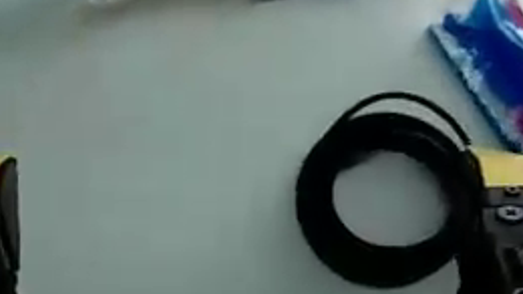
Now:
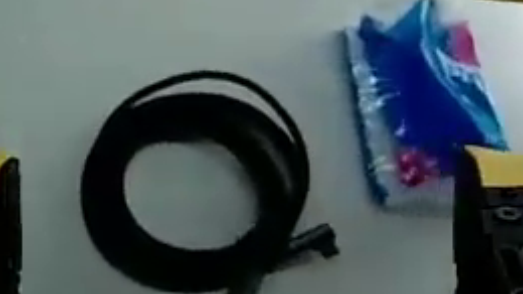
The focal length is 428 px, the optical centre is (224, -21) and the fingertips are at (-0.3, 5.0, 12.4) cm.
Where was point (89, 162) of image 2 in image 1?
[299, 192]
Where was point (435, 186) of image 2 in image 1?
out of view
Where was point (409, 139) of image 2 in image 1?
[514, 99]
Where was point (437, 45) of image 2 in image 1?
[507, 20]
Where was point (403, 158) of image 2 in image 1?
[515, 114]
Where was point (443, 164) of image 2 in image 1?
out of view
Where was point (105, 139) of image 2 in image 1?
[309, 169]
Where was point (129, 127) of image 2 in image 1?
[329, 155]
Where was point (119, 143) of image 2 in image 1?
[323, 171]
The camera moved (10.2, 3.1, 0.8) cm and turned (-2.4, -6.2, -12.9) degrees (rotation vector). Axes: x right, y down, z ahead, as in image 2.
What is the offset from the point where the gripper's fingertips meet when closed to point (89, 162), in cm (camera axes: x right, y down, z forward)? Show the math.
In image 1: (299, 192)
Lens distortion: too large to triangulate
Estimated depth ~ 19.0 cm
Right of the camera ~ -6.7 cm
Down from the camera ~ 9.0 cm
Offset = (right, down, depth) - fingertips = (-6.7, 9.0, 19.0) - (-0.3, 5.0, 12.4) = (-6.4, 4.0, 6.6) cm
If I closed now, would that point be between the fingertips? no
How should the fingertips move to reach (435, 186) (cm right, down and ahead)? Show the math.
In image 1: out of view, so can't triangulate
Estimated depth ~ 19.3 cm
Right of the camera ~ 11.5 cm
Down from the camera ~ 11.3 cm
Offset = (right, down, depth) - fingertips = (11.5, 11.3, 19.3) - (-0.3, 5.0, 12.4) = (11.8, 6.3, 6.9) cm
If I closed now, would that point be between the fingertips? no
